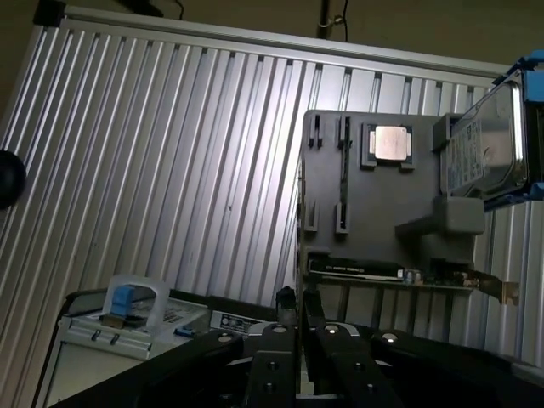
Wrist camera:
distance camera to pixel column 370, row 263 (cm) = 32.8
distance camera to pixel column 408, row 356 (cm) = 9.4
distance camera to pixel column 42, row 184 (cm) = 43.1
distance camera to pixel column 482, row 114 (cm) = 31.5
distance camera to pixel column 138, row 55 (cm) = 46.2
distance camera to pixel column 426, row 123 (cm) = 41.6
